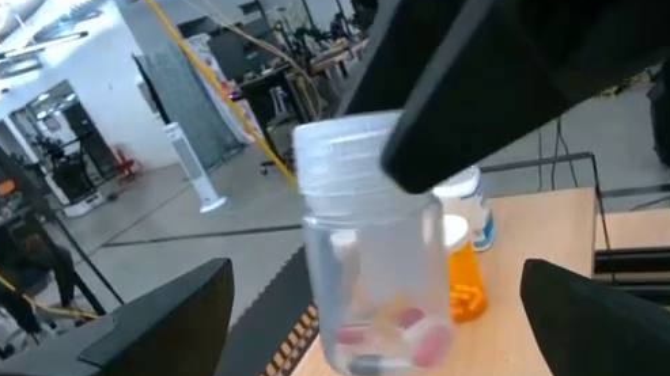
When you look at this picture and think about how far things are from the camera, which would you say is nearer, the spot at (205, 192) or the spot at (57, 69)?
the spot at (205, 192)
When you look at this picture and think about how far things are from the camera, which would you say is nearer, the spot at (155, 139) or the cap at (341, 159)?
the cap at (341, 159)
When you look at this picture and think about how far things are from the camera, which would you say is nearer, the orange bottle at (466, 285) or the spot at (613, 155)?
the orange bottle at (466, 285)
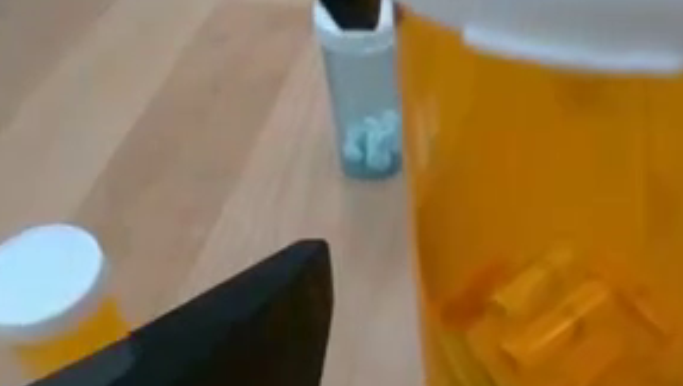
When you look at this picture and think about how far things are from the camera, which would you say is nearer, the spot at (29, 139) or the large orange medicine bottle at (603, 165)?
the large orange medicine bottle at (603, 165)
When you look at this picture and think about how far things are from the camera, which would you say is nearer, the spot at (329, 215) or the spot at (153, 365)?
the spot at (153, 365)
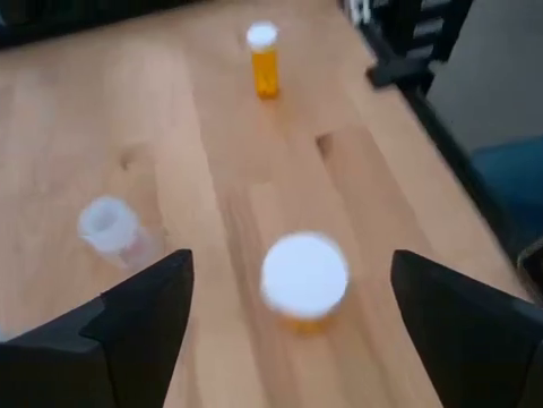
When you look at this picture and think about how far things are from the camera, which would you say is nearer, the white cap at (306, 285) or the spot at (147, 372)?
the spot at (147, 372)
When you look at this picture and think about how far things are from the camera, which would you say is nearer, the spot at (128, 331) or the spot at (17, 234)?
the spot at (128, 331)
